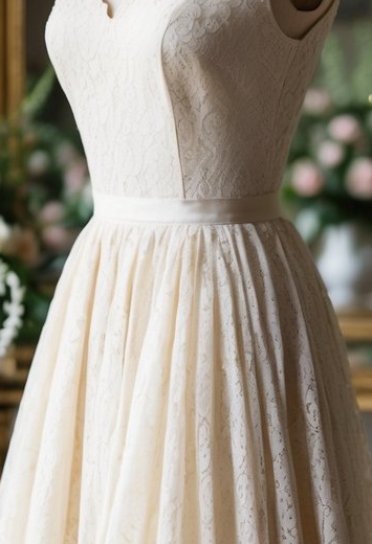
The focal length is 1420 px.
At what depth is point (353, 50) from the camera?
2923mm

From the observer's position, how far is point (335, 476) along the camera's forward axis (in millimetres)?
1666

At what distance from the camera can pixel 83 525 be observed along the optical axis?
5.40 ft

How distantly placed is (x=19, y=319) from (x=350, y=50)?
3.00 feet

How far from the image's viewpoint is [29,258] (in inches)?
107

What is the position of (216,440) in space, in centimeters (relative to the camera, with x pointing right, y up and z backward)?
(3, -19, -160)

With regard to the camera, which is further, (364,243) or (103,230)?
(364,243)

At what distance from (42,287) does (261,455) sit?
1.40m

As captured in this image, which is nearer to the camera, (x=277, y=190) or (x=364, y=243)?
(x=277, y=190)

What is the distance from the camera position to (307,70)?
5.69 feet

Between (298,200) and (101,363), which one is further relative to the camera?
(298,200)

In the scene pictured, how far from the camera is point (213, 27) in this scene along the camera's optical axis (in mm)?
1597

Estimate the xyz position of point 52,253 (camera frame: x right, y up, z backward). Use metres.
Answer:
(-0.28, 0.04, -2.97)

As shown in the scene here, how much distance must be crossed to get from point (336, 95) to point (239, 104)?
4.28ft

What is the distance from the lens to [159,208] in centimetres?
169

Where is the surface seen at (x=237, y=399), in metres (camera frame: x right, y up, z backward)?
(0.06, -0.14, -1.61)

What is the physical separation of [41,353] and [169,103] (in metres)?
0.36

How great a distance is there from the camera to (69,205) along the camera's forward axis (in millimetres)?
2956

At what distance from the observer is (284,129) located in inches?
68.6

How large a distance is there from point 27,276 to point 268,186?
39.3 inches

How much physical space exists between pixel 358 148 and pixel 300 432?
1.36 metres
